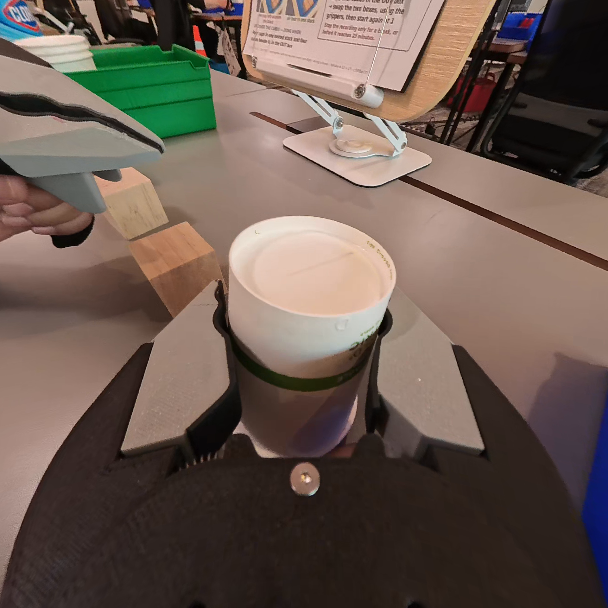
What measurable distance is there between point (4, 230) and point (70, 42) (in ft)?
1.289

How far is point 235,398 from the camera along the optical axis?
0.072m

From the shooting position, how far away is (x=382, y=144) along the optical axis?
1.465ft

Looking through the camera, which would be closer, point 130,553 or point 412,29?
point 130,553

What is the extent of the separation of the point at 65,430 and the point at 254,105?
0.727m

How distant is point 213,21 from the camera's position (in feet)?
11.054

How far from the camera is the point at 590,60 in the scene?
39.68 inches

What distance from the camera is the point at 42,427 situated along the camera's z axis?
0.162 metres

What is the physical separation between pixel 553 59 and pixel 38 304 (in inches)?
74.14

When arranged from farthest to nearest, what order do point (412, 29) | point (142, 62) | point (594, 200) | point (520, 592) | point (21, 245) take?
1. point (142, 62)
2. point (594, 200)
3. point (21, 245)
4. point (412, 29)
5. point (520, 592)

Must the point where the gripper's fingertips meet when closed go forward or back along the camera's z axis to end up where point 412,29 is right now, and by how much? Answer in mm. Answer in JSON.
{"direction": "forward", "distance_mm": 78}

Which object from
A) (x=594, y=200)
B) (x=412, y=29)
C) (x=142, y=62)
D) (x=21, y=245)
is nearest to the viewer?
(x=412, y=29)

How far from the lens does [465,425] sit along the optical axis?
2.51 inches

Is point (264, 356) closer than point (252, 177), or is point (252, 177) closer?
point (264, 356)

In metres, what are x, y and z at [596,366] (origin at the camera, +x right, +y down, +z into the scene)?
(0.219, 0.047, 0.191)

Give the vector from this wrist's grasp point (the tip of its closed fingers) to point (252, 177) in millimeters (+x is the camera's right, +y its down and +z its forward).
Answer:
(-76, -175, 228)

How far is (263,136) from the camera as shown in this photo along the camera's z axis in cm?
48.8

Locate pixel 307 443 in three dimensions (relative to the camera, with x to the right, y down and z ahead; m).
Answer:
(0.002, 0.068, 0.124)

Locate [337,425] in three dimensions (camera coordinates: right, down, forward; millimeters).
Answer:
(16, 60, 125)

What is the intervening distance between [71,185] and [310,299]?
160 millimetres

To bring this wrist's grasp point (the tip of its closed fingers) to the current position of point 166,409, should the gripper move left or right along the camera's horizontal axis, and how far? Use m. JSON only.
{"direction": "left", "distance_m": 0.035}

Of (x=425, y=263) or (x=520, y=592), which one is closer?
(x=520, y=592)

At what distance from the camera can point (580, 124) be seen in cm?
111.5

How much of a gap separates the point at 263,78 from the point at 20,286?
39.9cm

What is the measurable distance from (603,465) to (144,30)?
7.243m

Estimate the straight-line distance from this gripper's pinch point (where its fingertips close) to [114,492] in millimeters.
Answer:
120

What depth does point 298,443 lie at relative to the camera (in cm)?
12.3
